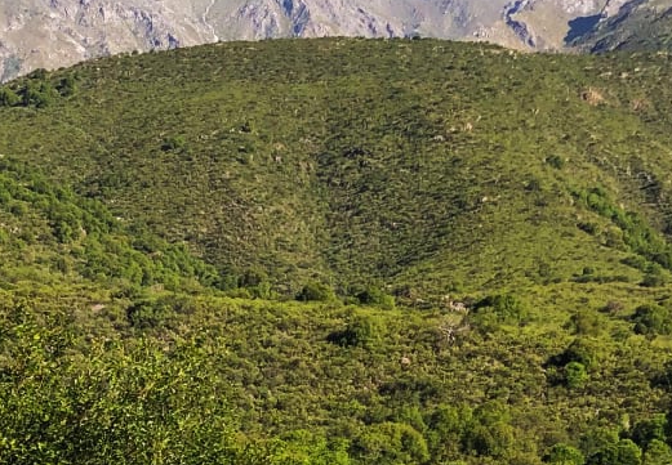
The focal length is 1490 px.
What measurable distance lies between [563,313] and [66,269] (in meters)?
22.9

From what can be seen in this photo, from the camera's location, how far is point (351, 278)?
7552 centimetres

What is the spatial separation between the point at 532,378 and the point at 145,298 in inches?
635

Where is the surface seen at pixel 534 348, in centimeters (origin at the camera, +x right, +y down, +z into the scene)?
(792, 462, 5915)

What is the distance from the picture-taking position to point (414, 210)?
8027 centimetres

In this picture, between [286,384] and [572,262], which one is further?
[572,262]

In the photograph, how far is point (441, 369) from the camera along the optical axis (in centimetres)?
5813

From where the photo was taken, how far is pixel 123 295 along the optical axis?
2438 inches

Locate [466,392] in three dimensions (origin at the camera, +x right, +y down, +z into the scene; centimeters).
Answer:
(497, 610, 5661)

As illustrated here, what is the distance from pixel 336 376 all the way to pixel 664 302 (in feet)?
61.3

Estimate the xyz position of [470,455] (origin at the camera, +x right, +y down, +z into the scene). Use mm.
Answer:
(4454, 7402, 49095)

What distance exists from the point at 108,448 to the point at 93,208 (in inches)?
2443

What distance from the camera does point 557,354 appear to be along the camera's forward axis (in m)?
58.8

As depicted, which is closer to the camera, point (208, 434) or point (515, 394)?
point (208, 434)

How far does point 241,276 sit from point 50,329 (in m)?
51.8

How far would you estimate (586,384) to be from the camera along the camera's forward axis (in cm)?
5652

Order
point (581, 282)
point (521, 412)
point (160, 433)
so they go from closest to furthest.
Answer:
point (160, 433) < point (521, 412) < point (581, 282)

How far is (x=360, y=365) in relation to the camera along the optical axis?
2275 inches

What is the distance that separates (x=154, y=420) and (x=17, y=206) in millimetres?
58715

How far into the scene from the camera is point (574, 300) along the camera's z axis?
67330 millimetres

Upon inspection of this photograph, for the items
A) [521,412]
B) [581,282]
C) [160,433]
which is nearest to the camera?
[160,433]

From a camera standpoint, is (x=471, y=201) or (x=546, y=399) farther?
(x=471, y=201)

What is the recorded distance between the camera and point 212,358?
72.9ft
